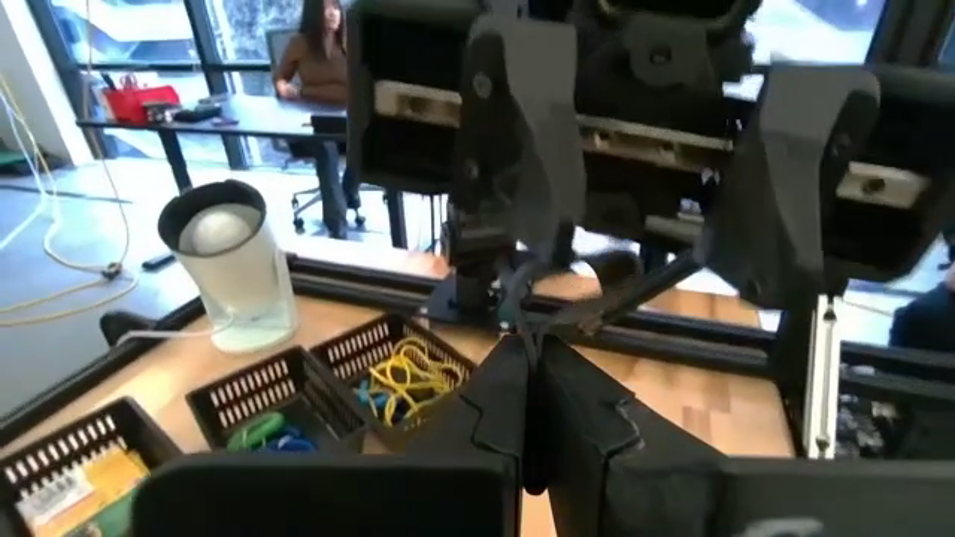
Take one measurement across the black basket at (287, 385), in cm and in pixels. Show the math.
Real size: about 14.1 cm
Edges: (188, 394), (340, 399)
Apparent size = sqrt((340 - 188)^2 + (399 - 394)^2) = 152 px
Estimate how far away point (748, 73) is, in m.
0.147
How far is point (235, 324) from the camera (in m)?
0.613
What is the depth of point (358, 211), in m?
2.985
